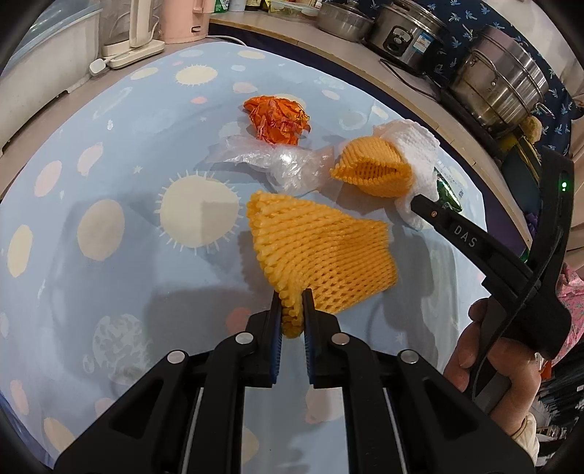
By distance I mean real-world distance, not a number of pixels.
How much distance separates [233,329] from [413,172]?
18.7 cm

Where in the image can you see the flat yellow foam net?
(321,251)

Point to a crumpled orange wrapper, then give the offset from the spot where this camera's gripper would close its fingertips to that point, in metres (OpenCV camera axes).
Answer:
(277, 120), offset (-0.013, -0.134, 0.043)

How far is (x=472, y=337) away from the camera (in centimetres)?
10.7

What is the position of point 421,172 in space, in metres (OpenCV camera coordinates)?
(0.115, -0.057, 0.170)

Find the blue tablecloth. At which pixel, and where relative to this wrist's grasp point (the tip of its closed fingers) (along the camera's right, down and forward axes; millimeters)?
(109,291), offset (-128, 4, -16)

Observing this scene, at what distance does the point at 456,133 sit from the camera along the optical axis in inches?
14.74

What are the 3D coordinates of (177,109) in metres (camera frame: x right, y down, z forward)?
(-0.129, -0.143, 0.200)

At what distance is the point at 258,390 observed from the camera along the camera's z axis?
0.121m

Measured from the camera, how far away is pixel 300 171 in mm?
176

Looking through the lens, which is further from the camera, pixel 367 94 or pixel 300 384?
pixel 367 94

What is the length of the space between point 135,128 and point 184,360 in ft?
0.757

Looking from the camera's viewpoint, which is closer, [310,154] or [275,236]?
[275,236]

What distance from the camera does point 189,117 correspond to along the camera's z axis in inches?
7.84

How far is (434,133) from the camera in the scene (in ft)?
1.195

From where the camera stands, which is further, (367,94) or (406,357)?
(367,94)

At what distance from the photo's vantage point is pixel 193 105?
0.209 metres

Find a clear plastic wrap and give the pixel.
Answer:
[288,166]

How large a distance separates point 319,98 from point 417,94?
0.323m

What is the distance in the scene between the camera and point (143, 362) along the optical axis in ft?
0.343

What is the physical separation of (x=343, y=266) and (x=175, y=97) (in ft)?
0.879
